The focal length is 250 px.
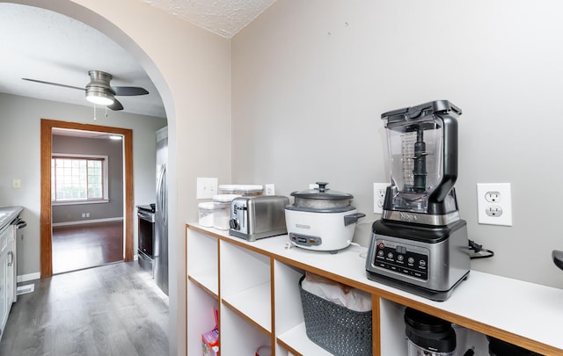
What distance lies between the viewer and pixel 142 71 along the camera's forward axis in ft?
8.78

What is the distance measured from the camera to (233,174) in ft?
6.07

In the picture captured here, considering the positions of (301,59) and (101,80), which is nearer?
(301,59)

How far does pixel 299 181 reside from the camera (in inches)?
54.1

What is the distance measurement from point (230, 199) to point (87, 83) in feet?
9.18

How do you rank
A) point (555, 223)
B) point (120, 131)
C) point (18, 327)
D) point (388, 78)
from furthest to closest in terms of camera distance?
1. point (120, 131)
2. point (18, 327)
3. point (388, 78)
4. point (555, 223)

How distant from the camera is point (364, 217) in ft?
3.55

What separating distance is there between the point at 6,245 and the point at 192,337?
6.86 feet

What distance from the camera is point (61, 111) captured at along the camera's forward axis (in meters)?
3.57

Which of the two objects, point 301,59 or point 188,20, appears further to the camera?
point 188,20

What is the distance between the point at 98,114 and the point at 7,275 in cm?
244

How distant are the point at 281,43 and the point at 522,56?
3.68 feet

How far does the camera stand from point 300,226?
980 millimetres

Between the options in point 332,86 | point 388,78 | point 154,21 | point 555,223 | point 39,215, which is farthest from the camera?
point 39,215

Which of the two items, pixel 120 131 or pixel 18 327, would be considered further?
pixel 120 131

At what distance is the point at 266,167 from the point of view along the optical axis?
1599 mm

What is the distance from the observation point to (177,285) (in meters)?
1.59

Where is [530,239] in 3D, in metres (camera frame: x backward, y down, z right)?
(-0.71, 0.17, 0.71)

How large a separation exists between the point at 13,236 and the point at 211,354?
2.70 metres

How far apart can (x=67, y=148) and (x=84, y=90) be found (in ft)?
17.1

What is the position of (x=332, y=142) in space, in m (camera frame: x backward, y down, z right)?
(-1.20, -0.17, 0.24)

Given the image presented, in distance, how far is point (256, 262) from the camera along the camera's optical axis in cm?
140

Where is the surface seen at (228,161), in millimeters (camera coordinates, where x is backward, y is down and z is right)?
(-1846, -122, -389)
